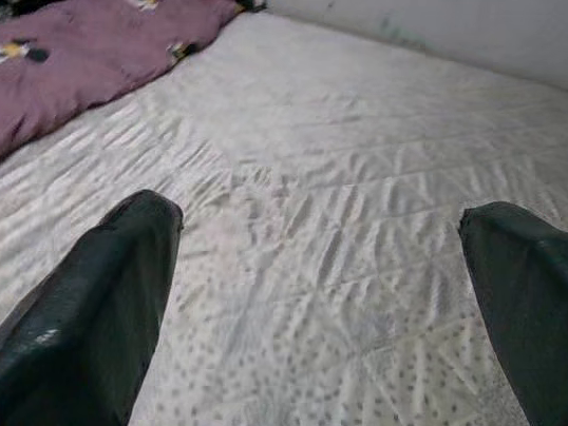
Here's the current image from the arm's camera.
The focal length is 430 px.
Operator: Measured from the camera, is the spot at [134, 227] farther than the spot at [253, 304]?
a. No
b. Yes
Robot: a
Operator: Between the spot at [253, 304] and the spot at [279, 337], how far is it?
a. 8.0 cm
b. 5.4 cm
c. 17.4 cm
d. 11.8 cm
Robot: b
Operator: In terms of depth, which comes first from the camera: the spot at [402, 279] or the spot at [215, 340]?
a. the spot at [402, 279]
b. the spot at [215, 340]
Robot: b
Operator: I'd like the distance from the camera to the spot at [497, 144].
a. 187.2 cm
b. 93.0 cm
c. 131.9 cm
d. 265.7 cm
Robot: b
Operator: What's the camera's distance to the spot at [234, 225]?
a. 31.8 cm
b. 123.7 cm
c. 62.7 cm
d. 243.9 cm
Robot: c
